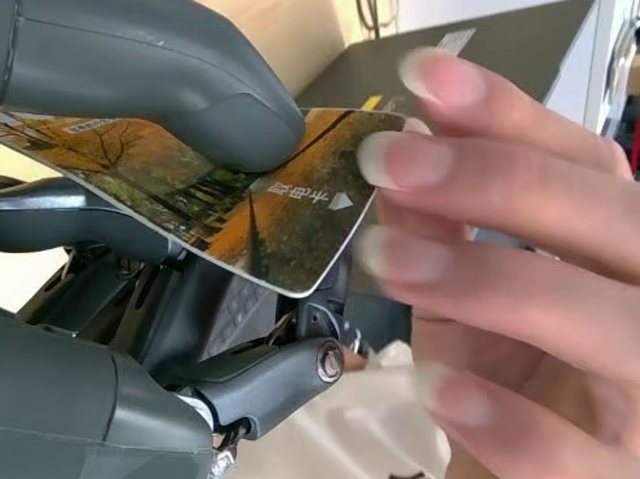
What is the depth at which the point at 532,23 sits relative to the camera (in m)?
0.486

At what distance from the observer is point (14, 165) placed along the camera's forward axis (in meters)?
0.339

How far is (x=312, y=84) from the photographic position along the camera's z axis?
590 mm

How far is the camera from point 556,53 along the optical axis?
42.9cm

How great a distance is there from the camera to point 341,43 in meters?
0.635

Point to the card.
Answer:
[234,203]

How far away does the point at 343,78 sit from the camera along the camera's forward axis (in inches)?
22.22

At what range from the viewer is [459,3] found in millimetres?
668
